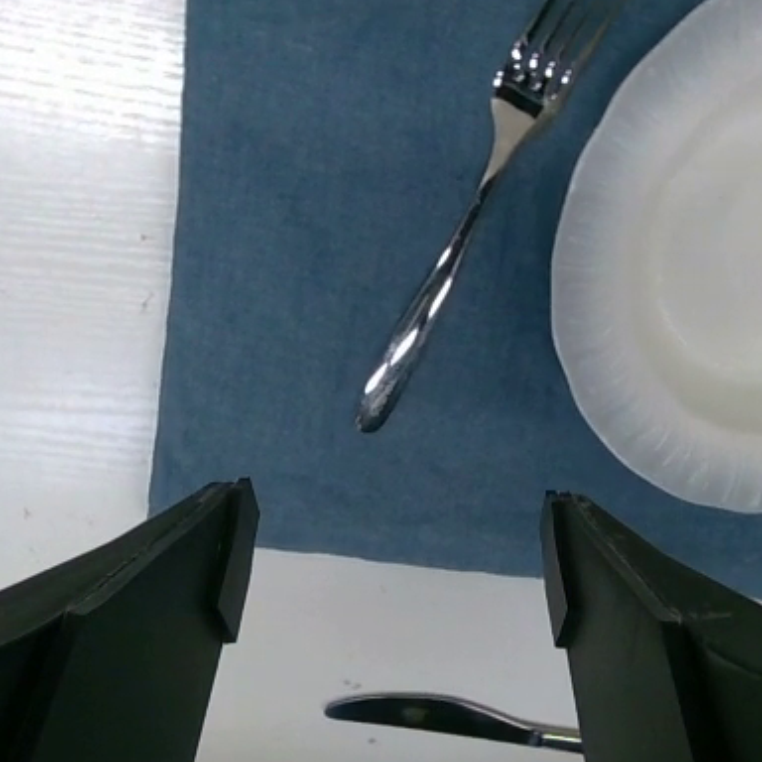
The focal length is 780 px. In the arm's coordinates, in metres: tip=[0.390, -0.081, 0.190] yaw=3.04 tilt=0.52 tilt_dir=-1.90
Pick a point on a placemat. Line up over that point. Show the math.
Placemat: at (342, 54)
Where the gripper would land: (358, 303)
Gap right in the image ≈ -0.003 m
Gap up in the image ≈ 0.089 m
Image right, in the arm's axes = (cos(yaw), sin(yaw)) = (cos(3.04), sin(3.04)) = (-0.995, 0.101)
Image up, in the arm's axes = (-sin(yaw), cos(yaw)) = (-0.101, -0.995)
Move = gap right × image right + gap up × image up = -0.003 × (-0.995, 0.101) + 0.089 × (-0.101, -0.995) = (-0.006, -0.089) m
Target = tip + move = (0.390, -0.081) + (-0.006, -0.089) = (0.384, -0.170) m
Length of the move = √((-0.006)² + (-0.089)²) = 0.089 m
Lined up to begin with (within 0.02 m)? 0.089 ≥ 0.02, so no
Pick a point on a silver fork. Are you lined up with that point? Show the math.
Silver fork: at (546, 62)
Where the gripper would land: (358, 303)
Gap right in the image ≈ 0.069 m
Gap up in the image ≈ 0.087 m
Image right, in the arm's axes = (cos(yaw), sin(yaw)) = (cos(3.04), sin(3.04)) = (-0.995, 0.101)
Image up, in the arm's axes = (-sin(yaw), cos(yaw)) = (-0.101, -0.995)
Move = gap right × image right + gap up × image up = 0.069 × (-0.995, 0.101) + 0.087 × (-0.101, -0.995) = (-0.077, -0.080) m
Target = tip + move = (0.390, -0.081) + (-0.077, -0.080) = (0.313, -0.161) m
Length of the move = √((-0.077)² + (-0.080)²) = 0.111 m
Lined up (within 0.02 m)? 0.111 ≥ 0.02, so no
